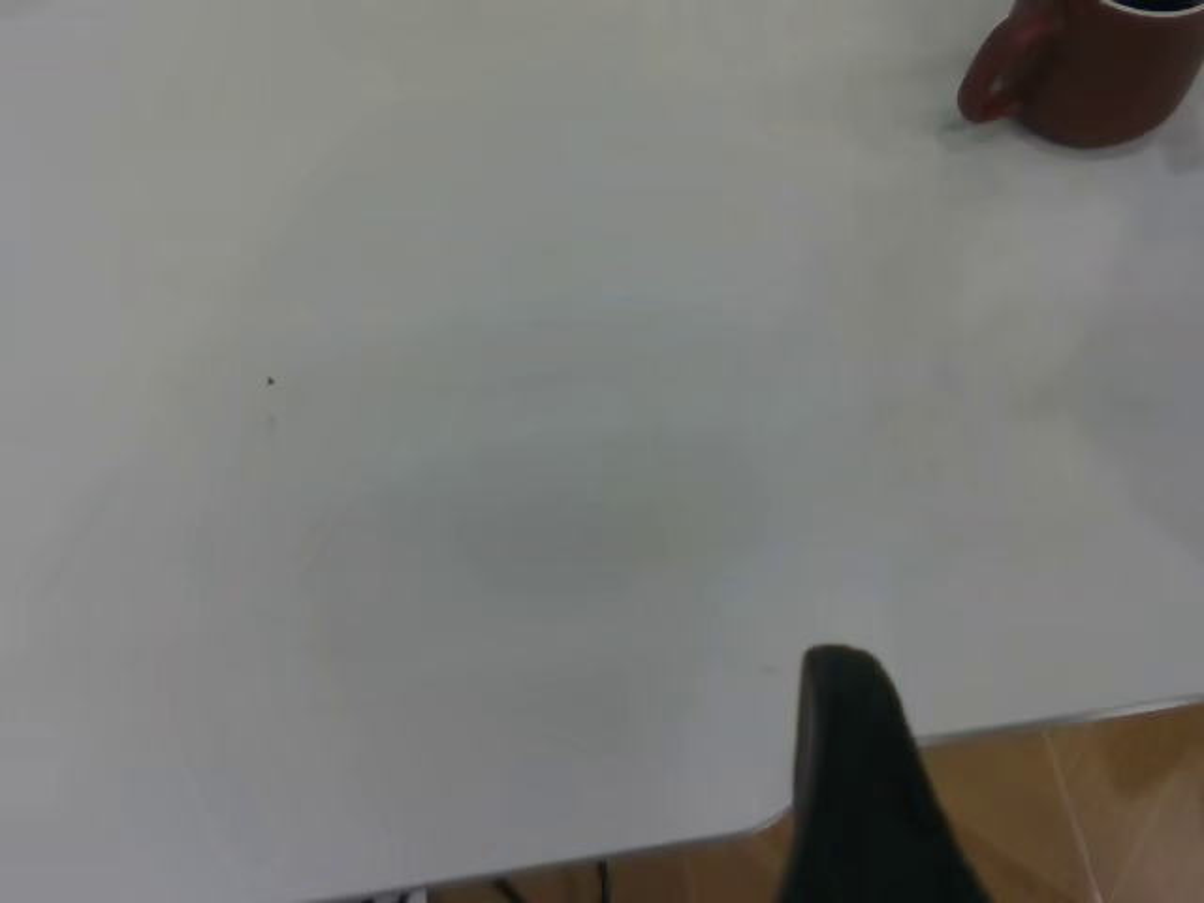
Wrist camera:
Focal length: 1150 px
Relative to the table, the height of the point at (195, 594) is 0.0 centimetres.
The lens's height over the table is 46.2 centimetres.
